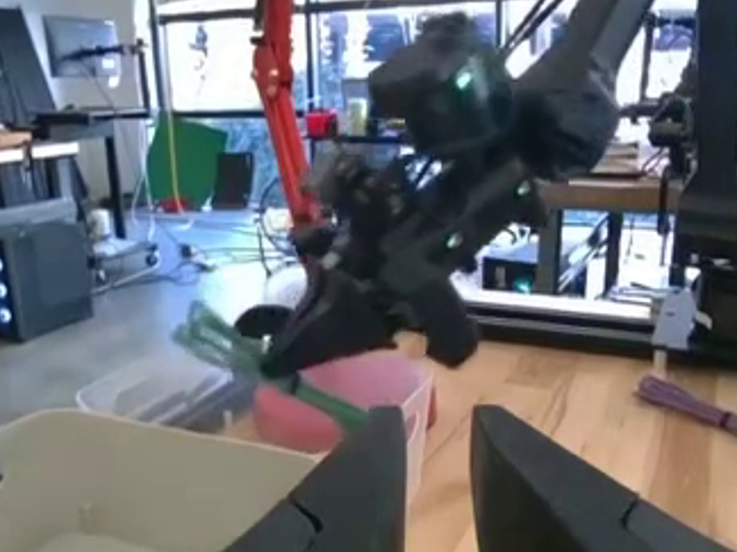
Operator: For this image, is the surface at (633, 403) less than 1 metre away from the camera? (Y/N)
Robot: Y
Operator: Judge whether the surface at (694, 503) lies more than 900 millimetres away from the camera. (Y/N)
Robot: N
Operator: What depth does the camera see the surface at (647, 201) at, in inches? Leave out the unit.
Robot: 71.7
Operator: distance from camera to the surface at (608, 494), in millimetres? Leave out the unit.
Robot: 75
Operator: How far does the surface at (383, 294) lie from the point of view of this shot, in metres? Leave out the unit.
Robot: 0.441
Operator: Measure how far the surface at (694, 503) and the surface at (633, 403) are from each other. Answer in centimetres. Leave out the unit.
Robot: 15.3
